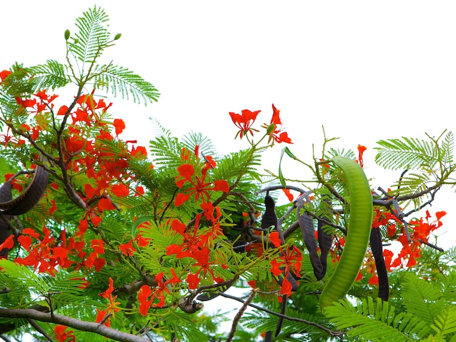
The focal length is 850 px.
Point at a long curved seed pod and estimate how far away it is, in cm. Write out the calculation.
Position in the image: (353, 232)
Opposite edges: (340, 298), (360, 167)
Size in the image = √((360 - 340)² + (298 - 167)²) = 133 px
Physical size ≈ 39.0 cm
Distance = focal length · physical size / size in the image = 850 · 39.0 / 133 = 249.2 cm
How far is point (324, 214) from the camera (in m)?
3.030
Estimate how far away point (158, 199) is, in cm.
341.6
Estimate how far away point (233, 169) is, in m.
3.090
